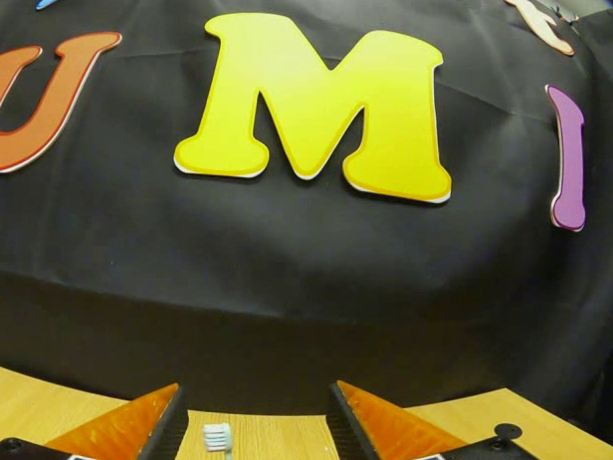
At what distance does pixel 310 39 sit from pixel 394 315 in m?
0.418

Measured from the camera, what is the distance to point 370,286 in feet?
1.207

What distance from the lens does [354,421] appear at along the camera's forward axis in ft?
0.338

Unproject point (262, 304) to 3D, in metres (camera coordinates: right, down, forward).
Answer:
(-0.049, 0.095, 0.348)

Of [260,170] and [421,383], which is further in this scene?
[421,383]

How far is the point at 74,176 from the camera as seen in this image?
290 mm

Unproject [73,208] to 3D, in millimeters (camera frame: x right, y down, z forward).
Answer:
(-263, -36, 293)

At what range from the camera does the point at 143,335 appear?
12.48 inches

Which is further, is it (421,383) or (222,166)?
(421,383)

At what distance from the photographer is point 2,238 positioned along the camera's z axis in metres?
0.254

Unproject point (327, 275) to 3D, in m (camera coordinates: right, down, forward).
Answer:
(0.025, 0.058, 0.358)

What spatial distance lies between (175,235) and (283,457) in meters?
0.355

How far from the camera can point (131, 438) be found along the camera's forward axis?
0.076m

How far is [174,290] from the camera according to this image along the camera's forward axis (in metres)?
0.324

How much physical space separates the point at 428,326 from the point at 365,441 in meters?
0.348

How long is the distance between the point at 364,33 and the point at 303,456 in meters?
0.668

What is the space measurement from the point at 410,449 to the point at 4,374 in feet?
1.663

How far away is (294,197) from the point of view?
1.153 feet

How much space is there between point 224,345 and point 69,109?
1.294 feet

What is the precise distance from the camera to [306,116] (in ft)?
1.126
